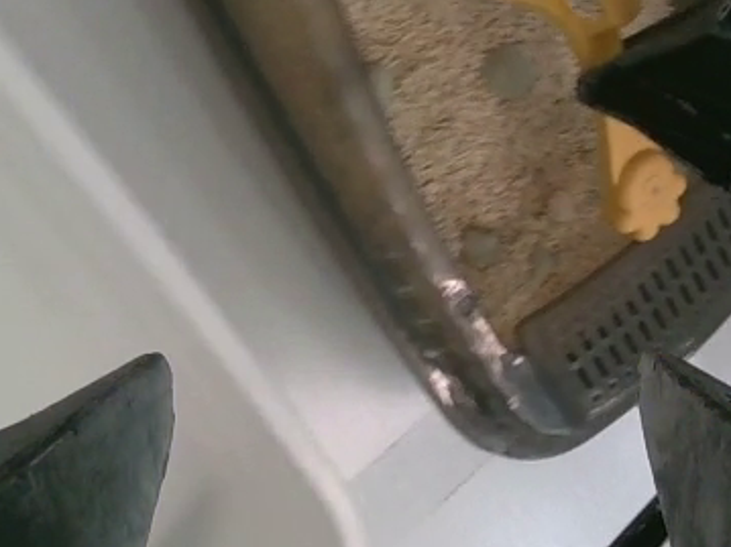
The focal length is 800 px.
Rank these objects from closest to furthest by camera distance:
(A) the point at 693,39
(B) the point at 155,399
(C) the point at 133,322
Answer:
(B) the point at 155,399
(A) the point at 693,39
(C) the point at 133,322

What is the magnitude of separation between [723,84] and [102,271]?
0.770ft

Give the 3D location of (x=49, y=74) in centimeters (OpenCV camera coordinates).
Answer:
(-11.9, -7.6, 30.6)

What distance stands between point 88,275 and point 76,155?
0.094m

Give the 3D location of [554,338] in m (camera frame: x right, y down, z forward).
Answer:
(0.083, 0.029, 0.343)

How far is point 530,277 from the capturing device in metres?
0.391

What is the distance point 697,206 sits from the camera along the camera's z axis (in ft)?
1.223

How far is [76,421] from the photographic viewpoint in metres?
0.111

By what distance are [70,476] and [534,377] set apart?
0.247 metres

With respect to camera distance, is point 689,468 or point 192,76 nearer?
point 689,468

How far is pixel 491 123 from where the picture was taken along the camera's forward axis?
378 mm

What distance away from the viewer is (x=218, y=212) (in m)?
0.341

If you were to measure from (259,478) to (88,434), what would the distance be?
0.767ft

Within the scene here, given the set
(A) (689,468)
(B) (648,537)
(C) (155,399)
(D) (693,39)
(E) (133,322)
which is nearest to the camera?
(A) (689,468)

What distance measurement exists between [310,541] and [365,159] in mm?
151

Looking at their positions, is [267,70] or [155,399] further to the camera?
[267,70]

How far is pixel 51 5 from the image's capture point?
30.4 cm

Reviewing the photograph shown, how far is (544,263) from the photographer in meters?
0.399

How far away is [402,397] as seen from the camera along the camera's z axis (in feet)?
1.291

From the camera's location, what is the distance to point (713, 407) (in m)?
0.110

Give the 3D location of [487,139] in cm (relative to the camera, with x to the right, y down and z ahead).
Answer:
(5.9, -6.4, 37.6)

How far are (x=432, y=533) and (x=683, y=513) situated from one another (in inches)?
12.12
